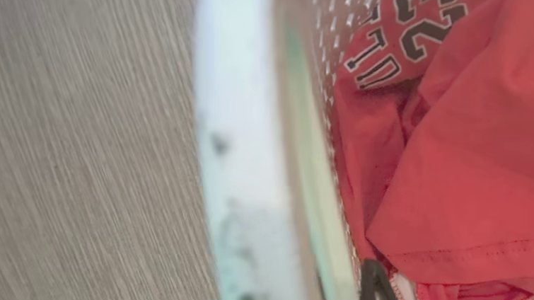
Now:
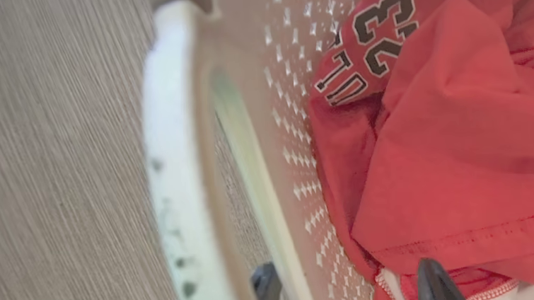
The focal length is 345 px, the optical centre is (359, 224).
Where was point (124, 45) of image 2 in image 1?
[138, 3]
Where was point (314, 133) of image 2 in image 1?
[338, 118]
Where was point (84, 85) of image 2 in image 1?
[91, 42]
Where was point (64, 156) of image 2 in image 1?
[62, 114]
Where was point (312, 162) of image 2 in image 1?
[332, 150]
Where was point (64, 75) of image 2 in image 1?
[69, 28]
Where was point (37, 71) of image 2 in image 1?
[40, 20]
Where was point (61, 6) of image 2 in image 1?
out of view
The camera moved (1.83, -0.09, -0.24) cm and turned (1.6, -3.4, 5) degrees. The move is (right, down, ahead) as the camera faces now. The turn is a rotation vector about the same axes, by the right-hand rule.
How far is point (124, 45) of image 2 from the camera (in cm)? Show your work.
In image 1: (138, 3)
Lens distortion: too large to triangulate
Depth ≈ 20.9 cm
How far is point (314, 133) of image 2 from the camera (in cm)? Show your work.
In image 1: (338, 118)
Lens distortion: small
Corrected for the turn = (338, 118) rotated by (-1.6, 3.4, -5) degrees = (350, 130)
Disparity in x = 350 - 314 = 36 px
Pixels from centre = 350 - 359 = -9 px
Depth = (focal length × move right - pixels from centre × move ahead) / disparity = (345 × 1.83 - (-9) × (-0.24)) / 36 = (631.35 - 2.16) / 36 = 629.19 / 36 = 17.5 cm
